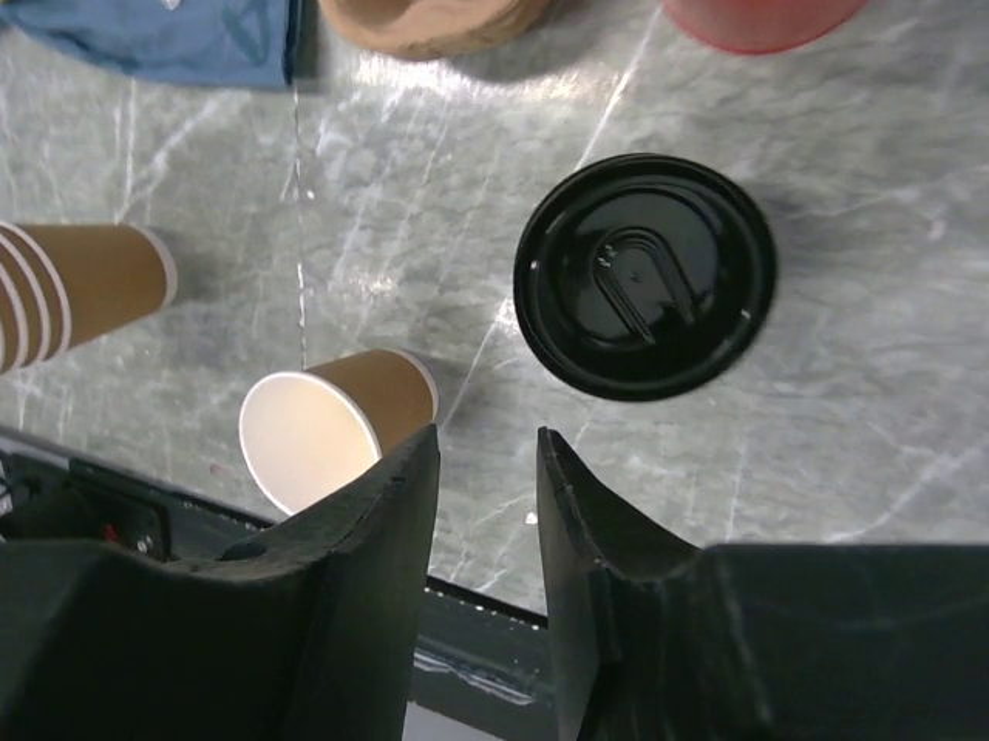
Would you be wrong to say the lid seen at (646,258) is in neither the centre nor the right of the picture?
Yes.
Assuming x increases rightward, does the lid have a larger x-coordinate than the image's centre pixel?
Yes.
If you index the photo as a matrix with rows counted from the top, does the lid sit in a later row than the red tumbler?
Yes.
